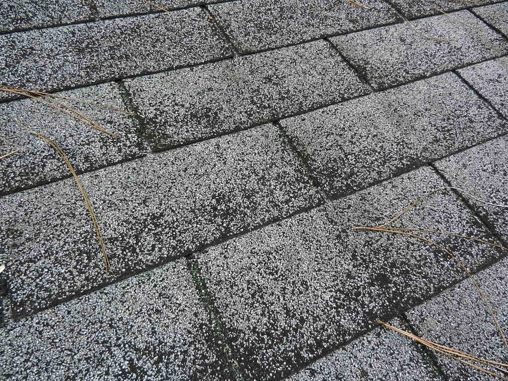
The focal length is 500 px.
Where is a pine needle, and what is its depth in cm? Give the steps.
Position in the image: (83, 194)
Endpoints: (34, 132), (111, 271)
Span in pixels = √((111 − 34)² + (271 − 132)²) = 159 px
True span ≈ 15.8 cm
Distance from the camera = focal length × true span / span in pixels = 500 × 15.8 / 159 = 49.7 cm
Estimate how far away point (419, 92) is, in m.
0.642
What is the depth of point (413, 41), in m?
0.707
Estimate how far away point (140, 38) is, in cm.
63.9
